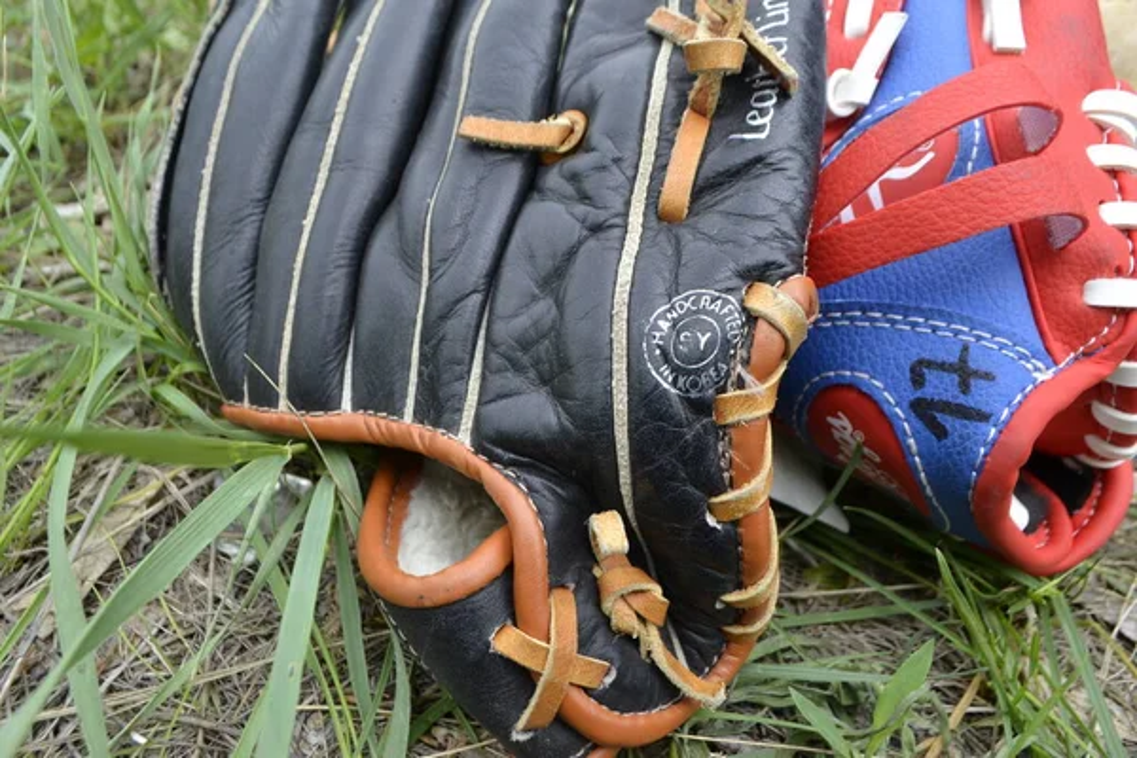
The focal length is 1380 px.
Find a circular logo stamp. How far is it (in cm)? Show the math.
Position in the image: (694, 342)
Endpoints: (669, 389), (719, 294)
Apparent span = sqrt((719 - 669)^2 + (389 - 294)^2) = 107 px
True span: about 2.5 cm
Depth = focal length * true span / apparent span = 1380 * 2.5 / 107 = 32.2 cm
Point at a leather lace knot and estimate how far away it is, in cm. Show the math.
Position in the image: (641, 609)
Endpoints: (588, 520), (709, 707)
Apparent span = sqrt((709 - 588)^2 + (707 - 520)^2) = 223 px
True span: about 5.6 cm
Depth = focal length * true span / apparent span = 1380 * 5.6 / 223 = 34.7 cm
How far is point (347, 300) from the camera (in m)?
0.374
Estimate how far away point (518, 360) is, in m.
0.347
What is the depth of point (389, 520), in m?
0.366
